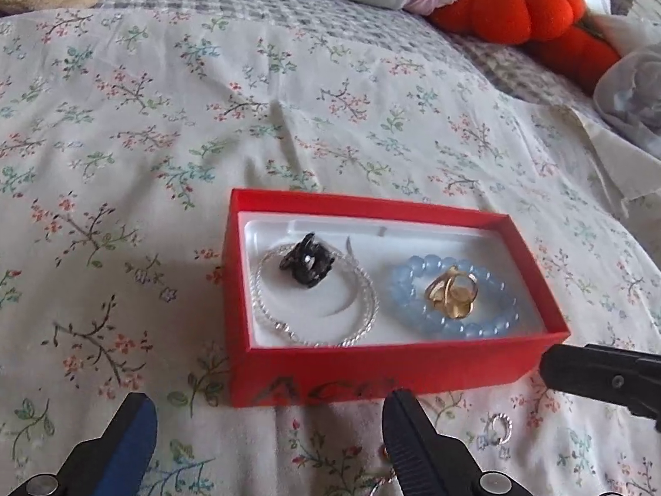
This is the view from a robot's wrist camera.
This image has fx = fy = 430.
> What's the distance to the orange pumpkin plush @ x=512, y=10 from the camera position?
59.6 cm
> What's the distance to the dark charm @ x=309, y=262 from the camera position?
20.7 cm
> What's the distance to the floral bedspread @ x=15, y=193 from the camera position?
25.8 cm
> What's the distance to the red jewelry box from the camera position?
17.7 cm
> How wide must the gripper open to fit around the dark charm @ x=309, y=262?
2.2 cm
